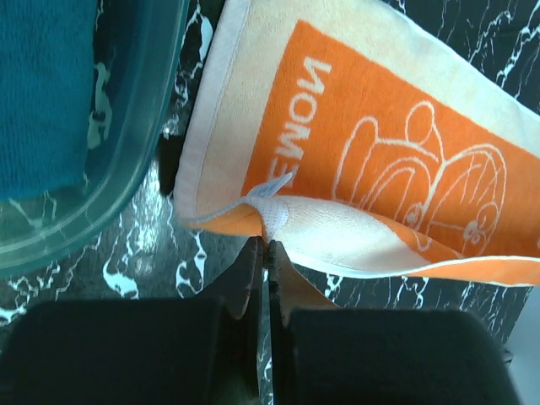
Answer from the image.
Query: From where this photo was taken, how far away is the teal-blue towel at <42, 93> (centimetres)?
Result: 13.6 centimetres
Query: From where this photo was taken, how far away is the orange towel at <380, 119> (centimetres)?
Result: 31.7 centimetres
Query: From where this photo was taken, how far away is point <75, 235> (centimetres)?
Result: 22.4 centimetres
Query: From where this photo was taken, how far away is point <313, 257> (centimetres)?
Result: 21.6 centimetres
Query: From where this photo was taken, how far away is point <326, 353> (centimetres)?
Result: 3.1 centimetres
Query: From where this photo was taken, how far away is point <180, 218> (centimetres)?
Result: 25.5 centimetres
